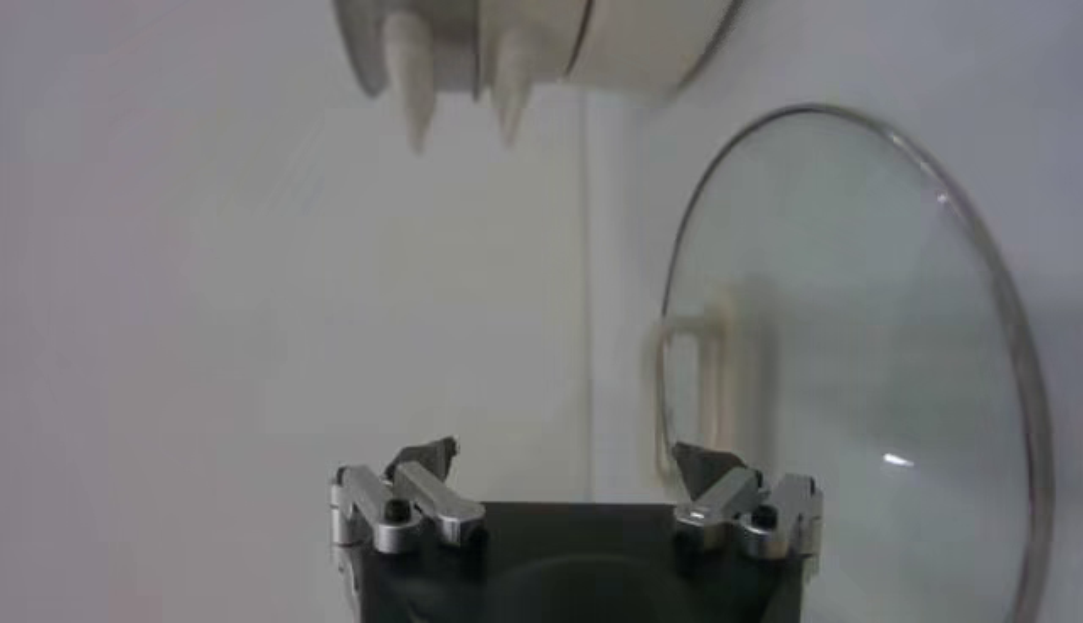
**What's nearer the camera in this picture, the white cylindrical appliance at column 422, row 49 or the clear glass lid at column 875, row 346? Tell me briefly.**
Should be the clear glass lid.

